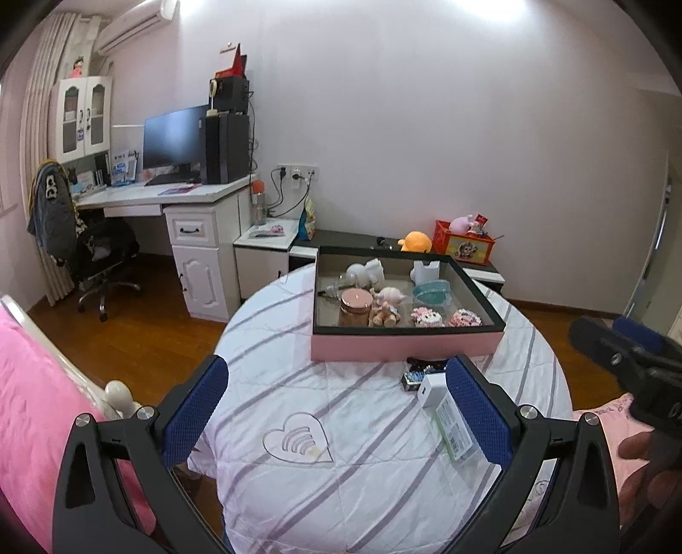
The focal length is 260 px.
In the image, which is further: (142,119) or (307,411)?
(142,119)

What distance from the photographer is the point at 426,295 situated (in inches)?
16.26

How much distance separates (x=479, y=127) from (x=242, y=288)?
5.540ft

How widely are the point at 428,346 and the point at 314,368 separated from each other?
0.15 metres

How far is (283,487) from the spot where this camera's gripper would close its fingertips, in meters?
0.17

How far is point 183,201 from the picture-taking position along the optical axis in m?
1.02

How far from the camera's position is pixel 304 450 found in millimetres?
220

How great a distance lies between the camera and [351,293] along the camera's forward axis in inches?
14.57

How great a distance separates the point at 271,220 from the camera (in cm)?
154.3

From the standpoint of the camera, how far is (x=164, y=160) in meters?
1.28

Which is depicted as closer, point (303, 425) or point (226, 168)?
point (303, 425)

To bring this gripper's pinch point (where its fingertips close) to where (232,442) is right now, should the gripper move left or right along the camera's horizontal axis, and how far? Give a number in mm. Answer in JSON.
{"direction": "left", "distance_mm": 104}

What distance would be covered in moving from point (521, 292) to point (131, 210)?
8.663 ft

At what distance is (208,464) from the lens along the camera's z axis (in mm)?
229

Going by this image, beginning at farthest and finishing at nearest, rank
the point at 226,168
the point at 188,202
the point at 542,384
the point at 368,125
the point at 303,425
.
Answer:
the point at 368,125 > the point at 226,168 > the point at 188,202 > the point at 542,384 > the point at 303,425

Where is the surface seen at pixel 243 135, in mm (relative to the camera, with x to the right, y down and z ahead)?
(-498, -788, 1208)

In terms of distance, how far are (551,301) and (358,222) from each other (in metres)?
1.78

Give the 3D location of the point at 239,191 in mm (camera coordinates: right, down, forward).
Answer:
(-504, -469, 1266)

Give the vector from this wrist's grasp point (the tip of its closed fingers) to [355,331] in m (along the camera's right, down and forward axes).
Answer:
(0.025, 0.026, 0.181)

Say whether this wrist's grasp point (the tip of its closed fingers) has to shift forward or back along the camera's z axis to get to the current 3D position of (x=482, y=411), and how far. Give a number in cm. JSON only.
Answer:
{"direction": "back", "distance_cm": 5.8}

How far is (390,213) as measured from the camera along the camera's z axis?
151.0 centimetres

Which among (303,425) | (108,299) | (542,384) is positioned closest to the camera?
(303,425)

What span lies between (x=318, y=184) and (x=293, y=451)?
4.759 feet

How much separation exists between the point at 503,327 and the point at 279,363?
32.0cm

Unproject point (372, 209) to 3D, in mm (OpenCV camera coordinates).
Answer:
(225, -419, 1511)

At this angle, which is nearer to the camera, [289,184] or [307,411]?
[307,411]

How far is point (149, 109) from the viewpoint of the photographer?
1.24 metres
